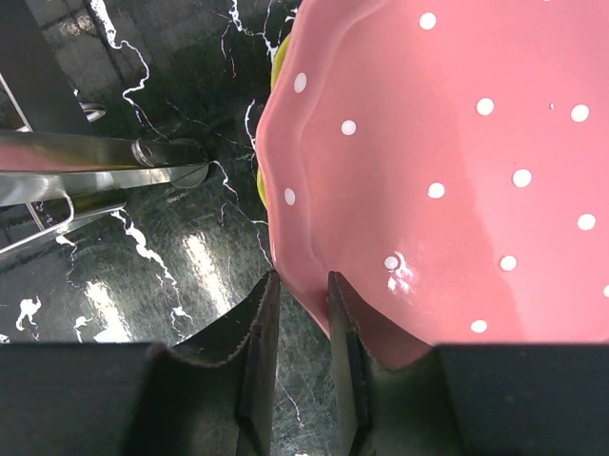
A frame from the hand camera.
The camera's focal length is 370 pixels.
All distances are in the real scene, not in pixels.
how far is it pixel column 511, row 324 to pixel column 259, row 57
Pixel column 511, row 324 and pixel column 259, row 57 sit about 16.2 cm from each other.

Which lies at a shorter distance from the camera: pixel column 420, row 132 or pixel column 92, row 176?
Looking at pixel column 420, row 132 and pixel column 92, row 176, what sits nearer the lens is pixel column 92, row 176.

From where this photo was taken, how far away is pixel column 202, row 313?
In camera coordinates, pixel column 202, row 313 has a depth of 19.7 cm.

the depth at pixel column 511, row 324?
Measured from the camera, pixel column 511, row 324 is 16.0 cm away.

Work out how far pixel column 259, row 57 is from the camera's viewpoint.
From the viewpoint of this photo, pixel column 259, row 57 is 16.8 cm away.

